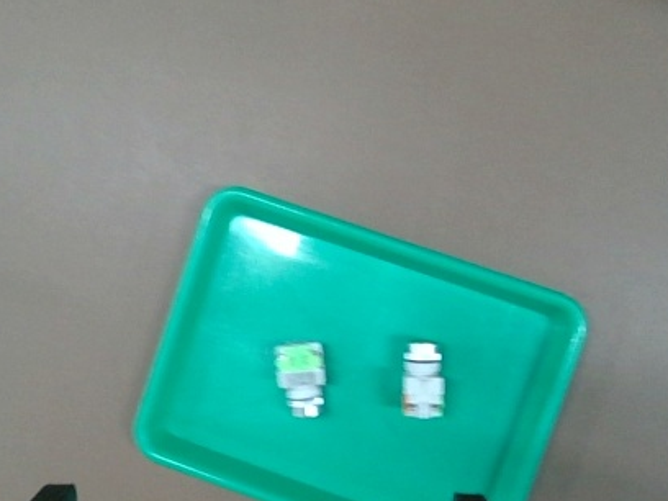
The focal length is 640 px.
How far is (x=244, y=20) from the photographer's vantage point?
0.57 metres

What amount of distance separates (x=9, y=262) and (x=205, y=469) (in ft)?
0.86

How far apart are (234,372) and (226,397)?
0.94 inches

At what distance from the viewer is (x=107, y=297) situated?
0.57 meters

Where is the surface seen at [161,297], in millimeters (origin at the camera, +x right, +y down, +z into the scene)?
(-157, 42, 567)

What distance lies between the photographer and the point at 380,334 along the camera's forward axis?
56.0cm

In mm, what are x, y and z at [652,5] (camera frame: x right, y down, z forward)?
(270, -207, 561)

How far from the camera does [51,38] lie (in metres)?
0.57

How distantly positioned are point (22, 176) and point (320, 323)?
0.999 ft

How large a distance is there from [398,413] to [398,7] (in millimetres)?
355

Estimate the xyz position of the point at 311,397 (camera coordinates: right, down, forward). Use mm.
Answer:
(-19, 125, 534)

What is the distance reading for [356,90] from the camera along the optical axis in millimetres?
566

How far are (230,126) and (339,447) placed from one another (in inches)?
11.91

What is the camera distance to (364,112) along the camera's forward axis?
1.854 ft

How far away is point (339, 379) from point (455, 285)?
0.13 m

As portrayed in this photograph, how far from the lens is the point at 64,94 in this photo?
57.3 centimetres

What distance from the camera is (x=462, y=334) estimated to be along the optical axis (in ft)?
1.83

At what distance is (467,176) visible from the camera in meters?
0.56
